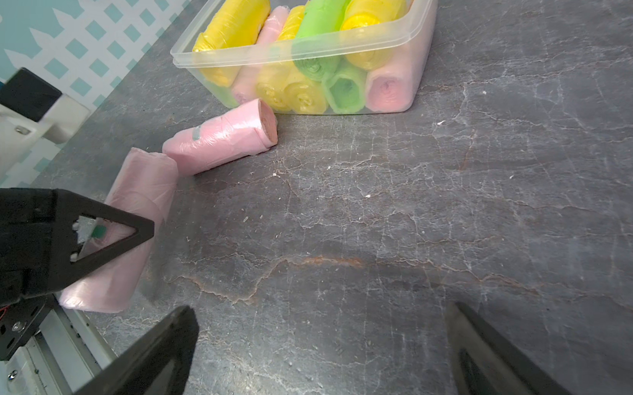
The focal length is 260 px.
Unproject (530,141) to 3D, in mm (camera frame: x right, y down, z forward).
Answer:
(172, -43, 203)

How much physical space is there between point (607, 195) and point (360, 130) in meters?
0.192

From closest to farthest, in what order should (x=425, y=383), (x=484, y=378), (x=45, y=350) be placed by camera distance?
(x=484, y=378) → (x=425, y=383) → (x=45, y=350)

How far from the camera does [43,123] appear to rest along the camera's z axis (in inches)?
7.72

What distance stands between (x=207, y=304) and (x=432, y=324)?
0.640ft

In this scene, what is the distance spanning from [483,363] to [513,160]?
7.01 inches

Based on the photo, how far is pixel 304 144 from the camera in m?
0.294

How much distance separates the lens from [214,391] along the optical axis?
213mm

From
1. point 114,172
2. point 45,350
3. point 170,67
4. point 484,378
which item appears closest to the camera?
point 484,378

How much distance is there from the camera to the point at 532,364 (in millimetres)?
68

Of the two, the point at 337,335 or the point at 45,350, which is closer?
the point at 337,335

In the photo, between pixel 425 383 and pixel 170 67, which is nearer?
pixel 425 383

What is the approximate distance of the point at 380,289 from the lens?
0.654 ft

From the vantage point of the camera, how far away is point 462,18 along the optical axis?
287 mm

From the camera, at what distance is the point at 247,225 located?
274 millimetres

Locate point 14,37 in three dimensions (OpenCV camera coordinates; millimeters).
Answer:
(-605, -299, 498)

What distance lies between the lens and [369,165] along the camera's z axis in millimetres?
250

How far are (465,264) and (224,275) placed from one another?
0.691 ft

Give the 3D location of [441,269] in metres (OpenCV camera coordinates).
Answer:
(0.091, 0.048, 0.190)

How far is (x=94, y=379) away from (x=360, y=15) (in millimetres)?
237

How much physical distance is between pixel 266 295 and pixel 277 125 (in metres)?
0.189

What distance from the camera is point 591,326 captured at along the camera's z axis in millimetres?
150

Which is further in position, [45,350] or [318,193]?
[45,350]
